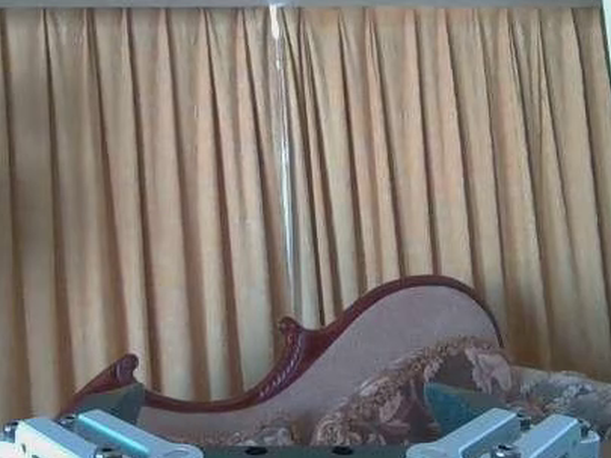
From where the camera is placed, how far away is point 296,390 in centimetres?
203.8

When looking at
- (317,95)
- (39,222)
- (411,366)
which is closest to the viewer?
(411,366)

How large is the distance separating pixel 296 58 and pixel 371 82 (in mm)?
380

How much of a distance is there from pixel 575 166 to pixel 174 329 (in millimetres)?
2114

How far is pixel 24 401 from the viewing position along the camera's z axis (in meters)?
2.345

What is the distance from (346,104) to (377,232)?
61.8cm

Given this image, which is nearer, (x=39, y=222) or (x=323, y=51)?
(x=39, y=222)

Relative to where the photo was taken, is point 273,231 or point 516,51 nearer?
point 273,231

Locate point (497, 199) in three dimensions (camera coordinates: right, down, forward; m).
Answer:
(0.921, -0.139, 2.969)

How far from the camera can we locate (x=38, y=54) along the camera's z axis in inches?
97.49

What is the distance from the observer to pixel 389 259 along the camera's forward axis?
2806mm

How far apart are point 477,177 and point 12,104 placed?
2139mm

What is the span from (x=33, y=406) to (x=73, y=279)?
1.779 feet

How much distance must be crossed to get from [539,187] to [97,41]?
2.197 m

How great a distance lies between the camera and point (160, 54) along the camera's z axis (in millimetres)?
2606

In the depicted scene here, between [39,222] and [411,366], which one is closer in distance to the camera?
[411,366]

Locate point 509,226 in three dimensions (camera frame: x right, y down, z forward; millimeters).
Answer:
(985, -8, 2985)

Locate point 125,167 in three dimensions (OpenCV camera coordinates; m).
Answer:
(-0.774, -0.263, 2.516)

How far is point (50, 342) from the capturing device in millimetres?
2386

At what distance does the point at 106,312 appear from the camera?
244.1 cm

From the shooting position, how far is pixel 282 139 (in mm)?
2696

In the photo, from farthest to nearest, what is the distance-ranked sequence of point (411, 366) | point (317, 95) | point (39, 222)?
point (317, 95) > point (39, 222) > point (411, 366)

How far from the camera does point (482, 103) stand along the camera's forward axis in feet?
9.850
